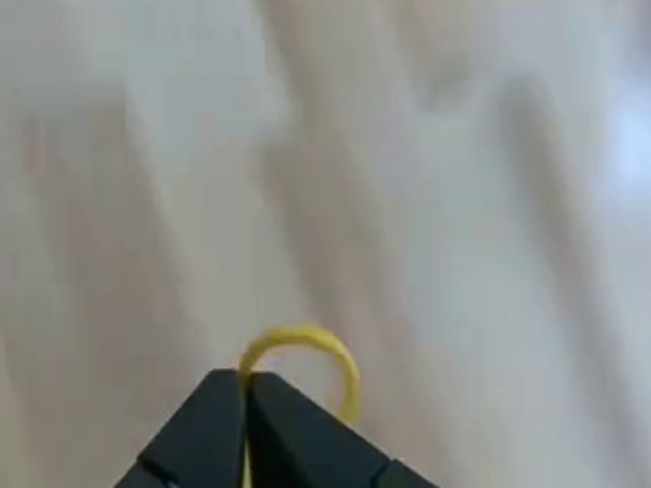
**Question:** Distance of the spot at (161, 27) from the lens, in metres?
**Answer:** Maybe 0.174 metres.

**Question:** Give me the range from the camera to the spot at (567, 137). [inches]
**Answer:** 9.4 inches.

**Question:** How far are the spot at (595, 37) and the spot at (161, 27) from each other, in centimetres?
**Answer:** Approximately 14.9 centimetres.

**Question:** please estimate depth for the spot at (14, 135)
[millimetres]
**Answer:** 151 millimetres, roughly.

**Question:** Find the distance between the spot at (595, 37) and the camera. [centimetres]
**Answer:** Roughly 25.2 centimetres from the viewpoint.

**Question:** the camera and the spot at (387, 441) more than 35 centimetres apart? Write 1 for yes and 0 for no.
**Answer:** 0

